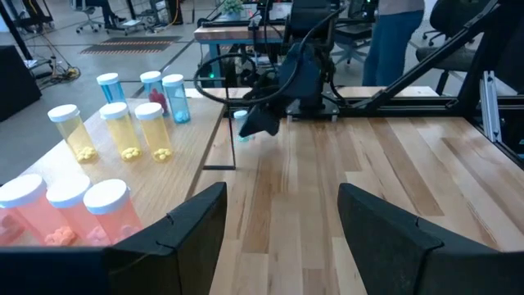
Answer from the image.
Which would a tape measure from the camera show a bigger reading for, the yellow medicine bottle at (113, 111) or the white cap at (22, 191)?
the yellow medicine bottle
Is the gripper's horizontal pixel coordinate smaller or larger than the yellow medicine bottle at (113, 111)'s, when x is measured from the right edge of the camera image?
smaller
When handing tools across in bottom-to-top image order, which of the white cap at (22, 191) or the yellow medicine bottle at (113, 111) passes over last?
the yellow medicine bottle
